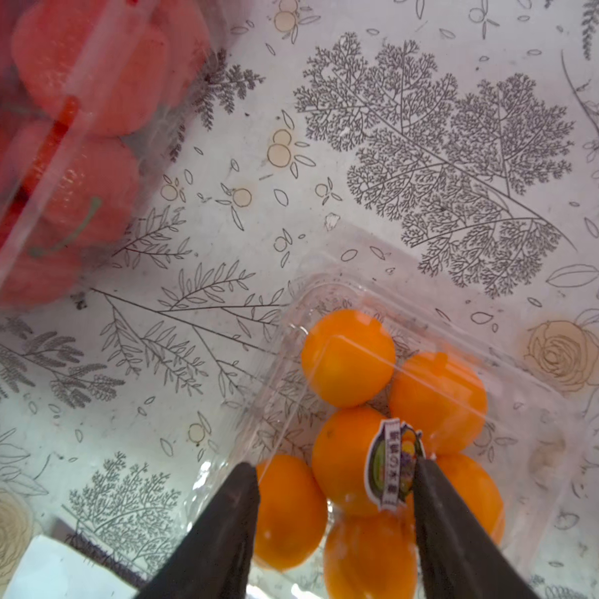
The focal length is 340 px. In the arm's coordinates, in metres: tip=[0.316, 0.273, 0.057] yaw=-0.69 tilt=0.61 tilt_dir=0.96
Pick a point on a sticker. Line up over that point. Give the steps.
Sticker: at (391, 465)
Spot straight below the gripper: (335, 472)
Error right in the picture ≈ 0.016 m
Error up in the picture ≈ 0.006 m
Picture right, in the arm's axes = (cos(yaw), sin(yaw)) = (cos(-0.69), sin(-0.69)) = (0.771, -0.637)
Picture up, in the arm's axes = (-sin(yaw), cos(yaw)) = (0.637, 0.771)
Move = error right × picture right + error up × picture up = 0.016 × (0.771, -0.637) + 0.006 × (0.637, 0.771) = (0.016, -0.006) m
Target = tip + move = (0.316, 0.273) + (0.016, -0.006) = (0.332, 0.267) m
Length of the move = √(0.016² + (-0.006)²) = 0.017 m
Lined up already (within 0.02 m)? 0.017 < 0.02, so yes
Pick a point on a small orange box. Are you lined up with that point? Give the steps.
Small orange box: at (439, 395)
Spot straight below the gripper: (335, 472)
Error right in the picture ≈ 0.033 m
Error up in the picture ≈ 0.022 m
Picture right, in the arm's axes = (cos(yaw), sin(yaw)) = (cos(-0.69), sin(-0.69)) = (0.771, -0.637)
Picture up, in the arm's axes = (-sin(yaw), cos(yaw)) = (0.637, 0.771)
Move = error right × picture right + error up × picture up = 0.033 × (0.771, -0.637) + 0.022 × (0.637, 0.771) = (0.039, -0.004) m
Target = tip + move = (0.316, 0.273) + (0.039, -0.004) = (0.355, 0.269) m
Length of the move = √(0.039² + (-0.004)²) = 0.039 m
Lined up (within 0.02 m)? 0.039 ≥ 0.02, so no
